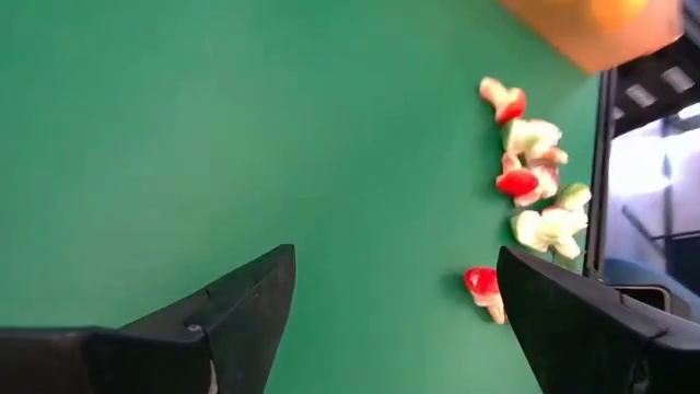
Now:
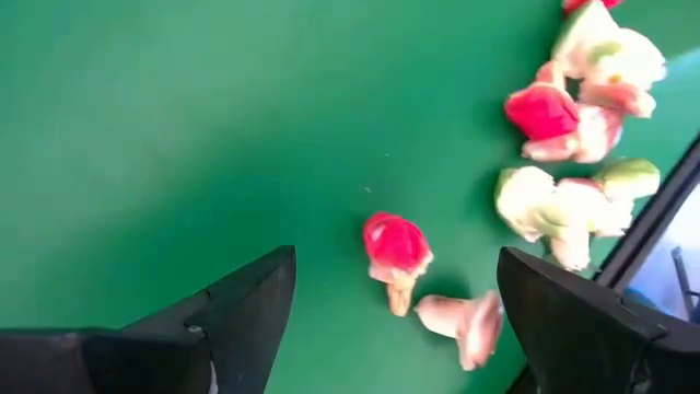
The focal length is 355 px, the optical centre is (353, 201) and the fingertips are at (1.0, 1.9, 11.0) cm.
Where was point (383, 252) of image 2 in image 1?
[486, 289]
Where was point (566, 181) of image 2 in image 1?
[544, 211]
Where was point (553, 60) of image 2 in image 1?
[508, 151]
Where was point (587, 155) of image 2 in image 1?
[548, 193]
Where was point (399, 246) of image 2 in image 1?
[492, 282]
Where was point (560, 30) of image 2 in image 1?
[502, 135]
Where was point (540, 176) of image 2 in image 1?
[532, 214]
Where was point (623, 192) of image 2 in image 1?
[575, 204]
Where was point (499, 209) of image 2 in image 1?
[520, 241]
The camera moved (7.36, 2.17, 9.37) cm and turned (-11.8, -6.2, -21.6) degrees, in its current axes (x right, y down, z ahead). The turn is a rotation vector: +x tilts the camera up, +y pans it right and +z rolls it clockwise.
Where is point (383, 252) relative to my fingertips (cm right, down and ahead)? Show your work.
Match in image 1: (486, 289)
Lens distortion: small
Without the rotation = (486, 289) rotated by (11.8, 6.2, 21.6) degrees = (495, 267)
Parallax in x = 495 − 383 = 112 px
Pixels from centre = 495 − 353 = 142 px
Depth = (focal length × move right − pixels from centre × move ahead) ÷ parallax = (355 × 7.36 − 142 × 9.37) ÷ 112 = (2612.8 − 1330.54) ÷ 112 = 1282.26 ÷ 112 = 11.4 cm
Right of the camera = (x − centre x) × depth ÷ focal length = (383 − 353) × 11.4 ÷ 355 = 1.0 cm
Down from the camera = (y − centre y) × depth ÷ focal length = (252 − 201) × 11.4 ÷ 355 = 1.6 cm
Offset = (right, down, depth) − fingertips = (1.0, 1.6, 11.4) − (1.0, 1.9, 11.0) = (0.0, -0.3, 0.4) cm
Between the fingers? maybe
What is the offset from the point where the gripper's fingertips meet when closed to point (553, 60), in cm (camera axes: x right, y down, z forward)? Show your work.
Match in image 1: (508, 151)
Lens distortion: small
Without the rotation = (508, 151) rotated by (11.8, 6.2, 21.6) degrees = (585, 145)
Parallax in y = 145 − 60 = 85 px
Pixels from centre = 145 − 201 = -56 px
Depth = (focal length × move down − pixels from centre × move ahead) ÷ parallax = (355 × 2.17 − (-56) × 9.37) ÷ 85 = (770.35 − (-524.72)) ÷ 85 = 1295.07 ÷ 85 = 15.2 cm
Right of the camera ≈ 8.7 cm
Down from the camera ≈ -6.1 cm
Offset = (right, down, depth) − fingertips = (8.7, -6.1, 15.2) − (1.0, 1.9, 11.0) = (7.7, -8.0, 4.2) cm
Between the fingers? no
